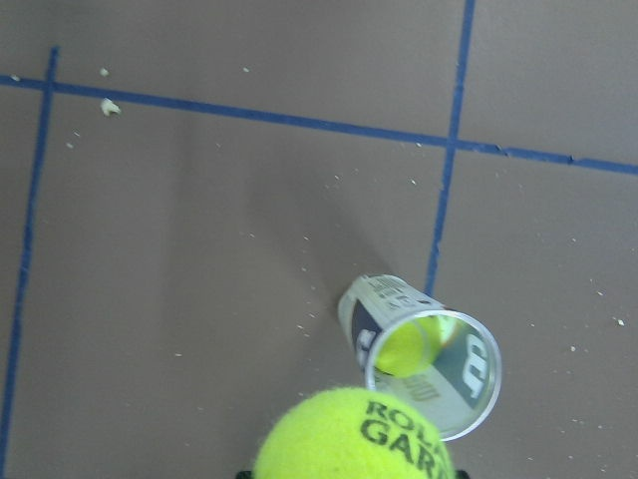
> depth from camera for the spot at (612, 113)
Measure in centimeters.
47.1
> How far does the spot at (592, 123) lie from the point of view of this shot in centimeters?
47.0
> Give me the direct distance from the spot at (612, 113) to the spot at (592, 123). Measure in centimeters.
2.3
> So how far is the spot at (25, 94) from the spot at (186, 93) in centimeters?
15.5
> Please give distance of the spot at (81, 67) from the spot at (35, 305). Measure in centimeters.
23.6
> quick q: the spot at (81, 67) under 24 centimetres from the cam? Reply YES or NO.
NO.
